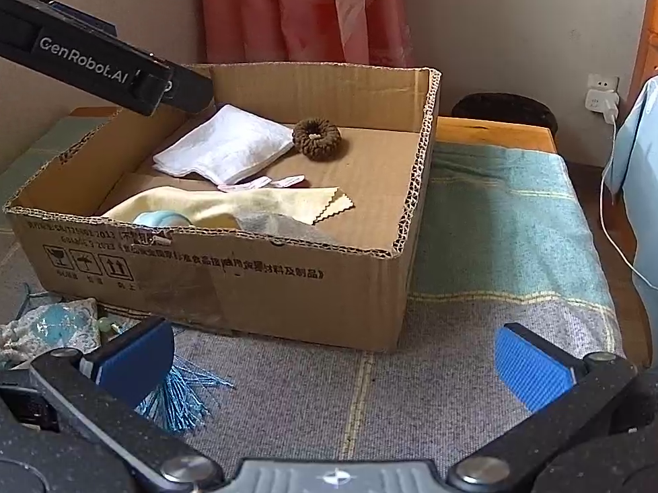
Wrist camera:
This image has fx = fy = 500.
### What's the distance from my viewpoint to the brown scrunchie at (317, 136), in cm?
The camera is separated from the brown scrunchie at (317, 136) by 42.2 centimeters.

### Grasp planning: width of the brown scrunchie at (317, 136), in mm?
The span of the brown scrunchie at (317, 136) from edge to edge is 40 millimeters.

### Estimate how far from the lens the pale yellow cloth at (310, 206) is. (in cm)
From the viewpoint of this photo, the pale yellow cloth at (310, 206) is 34.3 centimeters away.

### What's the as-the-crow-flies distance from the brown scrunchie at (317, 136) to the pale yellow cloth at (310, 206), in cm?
Taking depth into account, the brown scrunchie at (317, 136) and the pale yellow cloth at (310, 206) are 9.9 centimeters apart.

